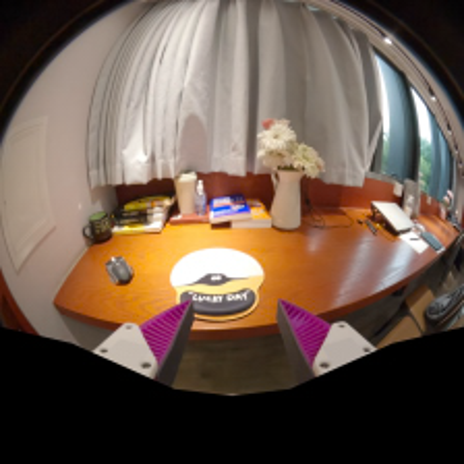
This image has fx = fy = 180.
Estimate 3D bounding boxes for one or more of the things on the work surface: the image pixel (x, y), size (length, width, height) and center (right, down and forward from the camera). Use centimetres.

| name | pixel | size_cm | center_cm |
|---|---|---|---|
| mouse pad | [222, 284] | [23.8, 22.5, 2.1] | [-4.2, 10.7, 43.0] |

